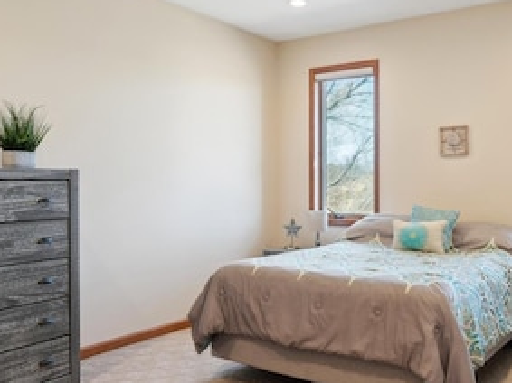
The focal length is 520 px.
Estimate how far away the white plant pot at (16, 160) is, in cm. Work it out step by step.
Edges: (1, 158), (36, 159)
Physical span ≈ 20.8 cm
Apparent span = √((36 - 1)² + (159 - 158)²) = 35 px
Depth = focal length × physical span / apparent span = 520 × 20.8 / 35 = 309.0 cm
